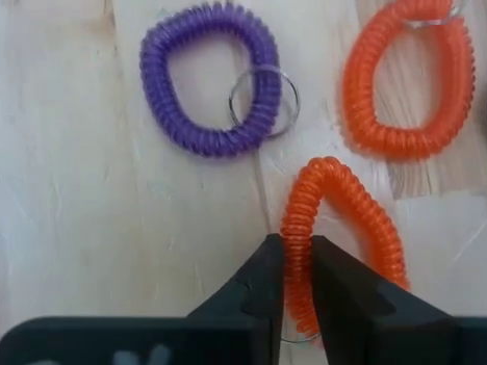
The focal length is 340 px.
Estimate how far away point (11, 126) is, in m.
0.116
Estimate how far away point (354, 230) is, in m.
0.117
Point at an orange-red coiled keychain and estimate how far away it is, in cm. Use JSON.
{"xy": [401, 144], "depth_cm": 11.3}
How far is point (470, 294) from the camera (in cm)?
11.5
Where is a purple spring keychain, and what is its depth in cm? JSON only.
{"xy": [225, 19], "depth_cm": 11.5}
